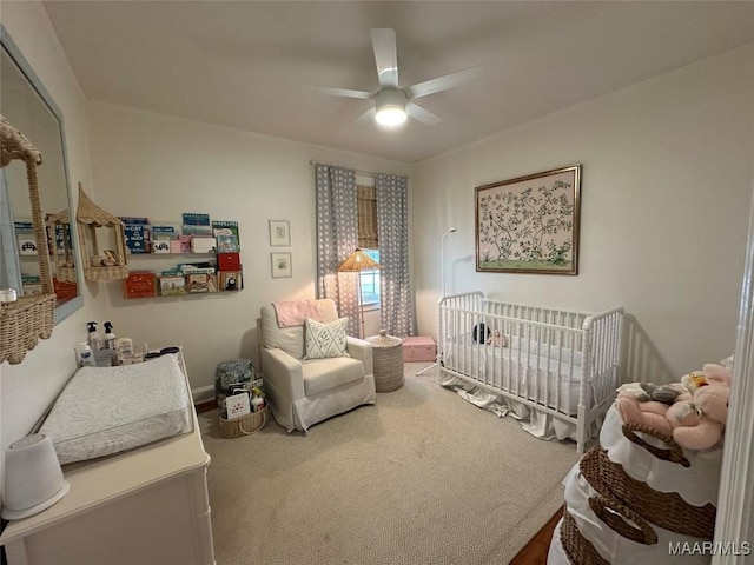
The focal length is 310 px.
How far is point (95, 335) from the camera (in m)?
1.749
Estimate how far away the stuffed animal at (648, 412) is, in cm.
100.4
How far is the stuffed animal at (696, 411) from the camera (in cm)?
86.7
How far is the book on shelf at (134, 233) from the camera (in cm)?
244.5
